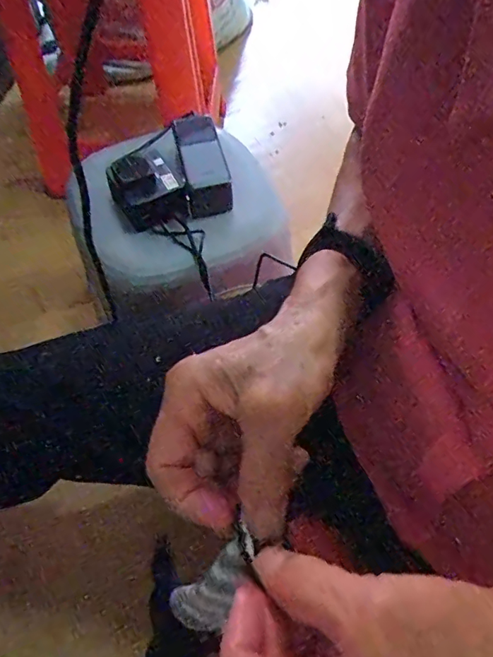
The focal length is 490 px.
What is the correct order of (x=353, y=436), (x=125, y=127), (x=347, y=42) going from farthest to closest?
(x=347, y=42)
(x=125, y=127)
(x=353, y=436)

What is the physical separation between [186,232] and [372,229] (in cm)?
33.2

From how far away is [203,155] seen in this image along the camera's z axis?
0.58m

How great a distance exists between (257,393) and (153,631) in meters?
0.30

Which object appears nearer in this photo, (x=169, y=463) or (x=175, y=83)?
(x=169, y=463)

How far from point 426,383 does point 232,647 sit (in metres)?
0.17

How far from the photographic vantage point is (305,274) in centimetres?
28.1

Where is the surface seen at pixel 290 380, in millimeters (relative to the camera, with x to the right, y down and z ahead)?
(20, 24, 220)

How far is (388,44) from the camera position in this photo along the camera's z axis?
0.738 ft

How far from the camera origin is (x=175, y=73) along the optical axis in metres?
0.74

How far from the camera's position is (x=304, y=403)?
221mm

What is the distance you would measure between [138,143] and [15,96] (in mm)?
430

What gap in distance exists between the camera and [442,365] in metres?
0.28

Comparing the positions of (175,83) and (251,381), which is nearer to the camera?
(251,381)

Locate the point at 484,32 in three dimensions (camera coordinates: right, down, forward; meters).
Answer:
(0.113, -0.141, 0.231)

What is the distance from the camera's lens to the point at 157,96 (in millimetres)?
735

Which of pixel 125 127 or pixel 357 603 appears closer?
pixel 357 603

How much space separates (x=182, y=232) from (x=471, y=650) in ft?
1.69

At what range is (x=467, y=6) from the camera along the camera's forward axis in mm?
225

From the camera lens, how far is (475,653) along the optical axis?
0.15 meters

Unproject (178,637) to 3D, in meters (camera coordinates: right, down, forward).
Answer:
(-0.056, 0.255, 0.401)

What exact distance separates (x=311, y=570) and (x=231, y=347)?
0.10 m

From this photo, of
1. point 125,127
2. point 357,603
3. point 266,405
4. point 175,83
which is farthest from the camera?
point 175,83
